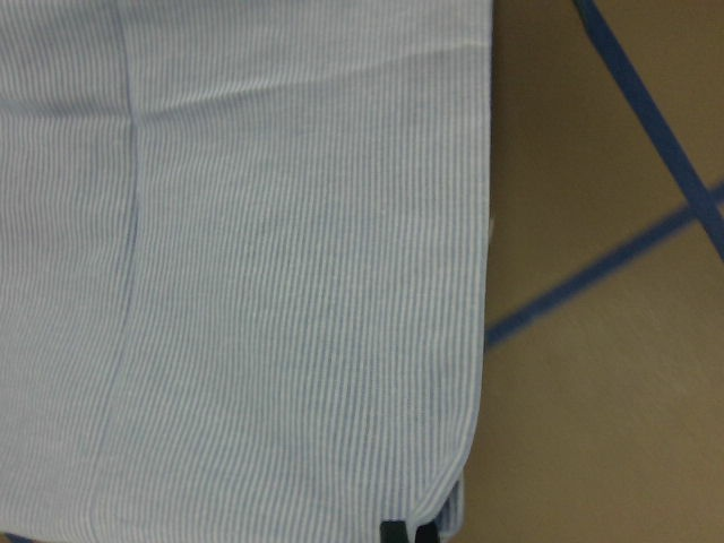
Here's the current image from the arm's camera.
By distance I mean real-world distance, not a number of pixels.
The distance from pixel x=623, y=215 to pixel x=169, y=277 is 22.2 centimetres.
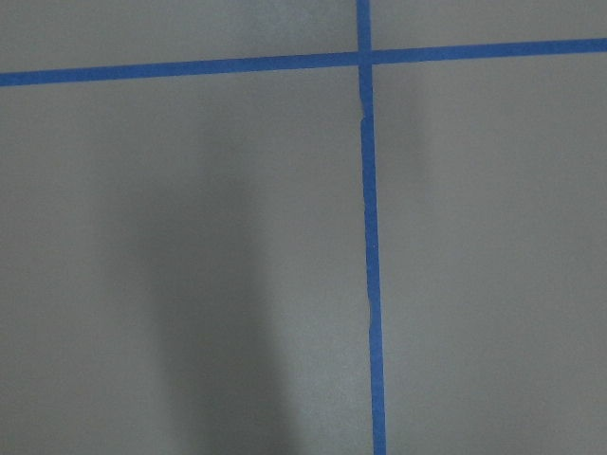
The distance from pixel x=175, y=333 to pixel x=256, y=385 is 7.6 centimetres.
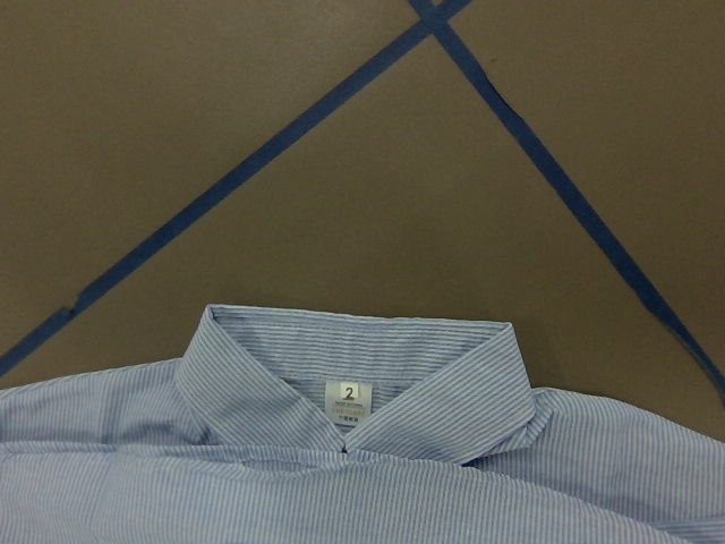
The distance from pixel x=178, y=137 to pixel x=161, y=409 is 15.3 centimetres.
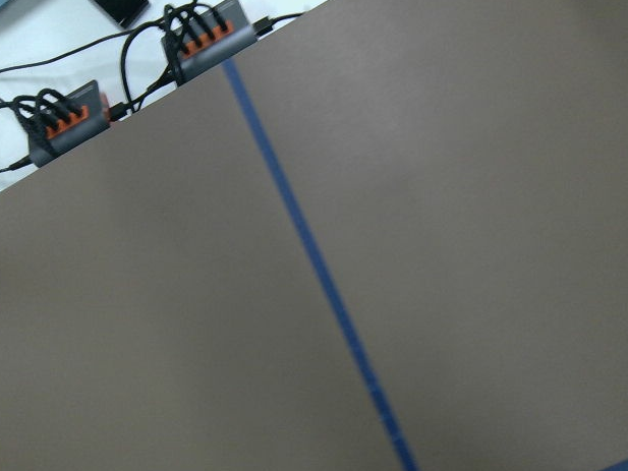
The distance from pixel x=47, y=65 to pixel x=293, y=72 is 33.2 centimetres.
